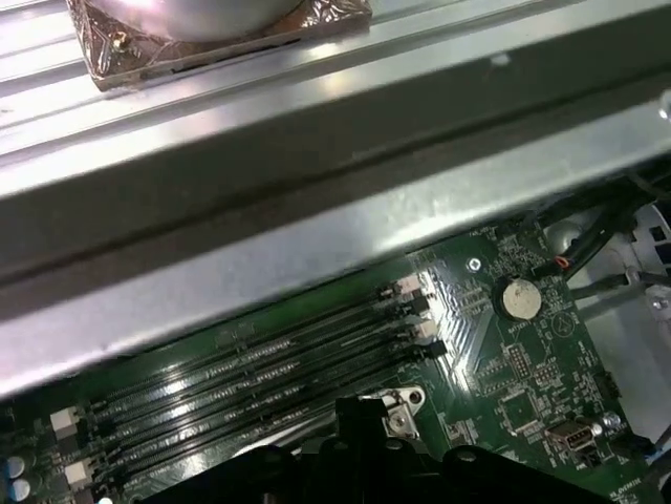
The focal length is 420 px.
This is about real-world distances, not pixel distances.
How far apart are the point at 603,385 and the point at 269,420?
0.16 m

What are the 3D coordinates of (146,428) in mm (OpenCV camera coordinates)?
(-81, 73, 175)

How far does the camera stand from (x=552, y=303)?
210 mm

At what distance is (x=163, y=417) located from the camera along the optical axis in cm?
17.7

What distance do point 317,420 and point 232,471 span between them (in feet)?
0.29

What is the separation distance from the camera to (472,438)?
0.19 metres

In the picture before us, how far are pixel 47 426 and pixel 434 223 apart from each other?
0.18 meters

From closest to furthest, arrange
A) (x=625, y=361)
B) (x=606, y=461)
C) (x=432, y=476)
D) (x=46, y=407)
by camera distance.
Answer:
(x=432, y=476), (x=46, y=407), (x=606, y=461), (x=625, y=361)

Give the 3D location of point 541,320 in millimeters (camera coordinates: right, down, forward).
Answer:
(104, 32, 208)

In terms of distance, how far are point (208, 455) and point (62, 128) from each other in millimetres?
182

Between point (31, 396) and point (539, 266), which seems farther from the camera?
point (539, 266)

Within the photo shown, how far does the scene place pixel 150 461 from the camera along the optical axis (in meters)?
0.17

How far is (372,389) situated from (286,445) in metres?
0.04

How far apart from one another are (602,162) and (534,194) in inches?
1.44

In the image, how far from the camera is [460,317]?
203 millimetres

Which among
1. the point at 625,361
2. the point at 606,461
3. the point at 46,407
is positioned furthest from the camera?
the point at 625,361

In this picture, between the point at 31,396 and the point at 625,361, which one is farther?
the point at 625,361

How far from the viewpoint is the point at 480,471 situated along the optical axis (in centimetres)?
10.0

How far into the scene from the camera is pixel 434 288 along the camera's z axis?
0.20 meters

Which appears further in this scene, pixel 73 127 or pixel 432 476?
pixel 73 127

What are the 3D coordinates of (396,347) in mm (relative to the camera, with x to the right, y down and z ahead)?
(29, 42, 194)

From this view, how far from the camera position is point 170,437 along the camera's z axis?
0.580ft

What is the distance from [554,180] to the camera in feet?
0.57
